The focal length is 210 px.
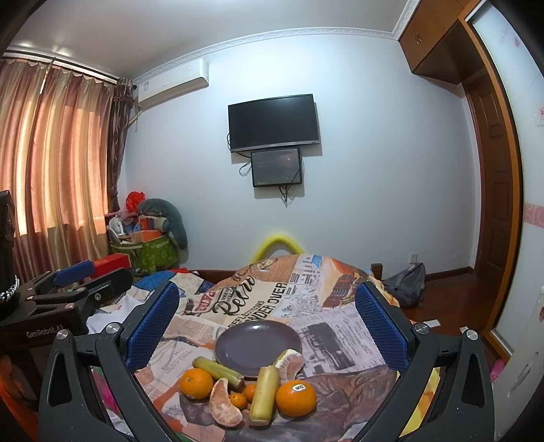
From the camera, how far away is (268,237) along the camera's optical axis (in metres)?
1.789

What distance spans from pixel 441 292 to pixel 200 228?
2.347 meters

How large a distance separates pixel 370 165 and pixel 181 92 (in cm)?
191.5

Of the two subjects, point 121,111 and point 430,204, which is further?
point 121,111

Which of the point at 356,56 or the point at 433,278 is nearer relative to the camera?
the point at 356,56

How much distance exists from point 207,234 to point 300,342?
1.606m

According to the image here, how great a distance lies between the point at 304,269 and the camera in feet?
2.815

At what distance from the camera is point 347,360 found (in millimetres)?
352

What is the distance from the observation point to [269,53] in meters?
1.486

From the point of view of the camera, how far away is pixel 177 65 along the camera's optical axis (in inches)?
64.59

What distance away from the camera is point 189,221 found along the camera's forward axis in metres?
1.898

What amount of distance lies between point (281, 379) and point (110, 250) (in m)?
2.010

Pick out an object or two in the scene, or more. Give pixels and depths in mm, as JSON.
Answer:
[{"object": "sticker", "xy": [299, 388], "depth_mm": 246}]

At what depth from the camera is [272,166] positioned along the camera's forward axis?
160.0cm

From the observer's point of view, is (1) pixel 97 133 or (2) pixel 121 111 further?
(2) pixel 121 111

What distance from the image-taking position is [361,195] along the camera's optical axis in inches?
62.50

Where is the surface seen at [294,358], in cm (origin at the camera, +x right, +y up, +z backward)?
(5.5, -25.8, -34.9)

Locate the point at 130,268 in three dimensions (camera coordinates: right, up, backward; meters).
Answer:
(-0.877, -0.276, -1.137)
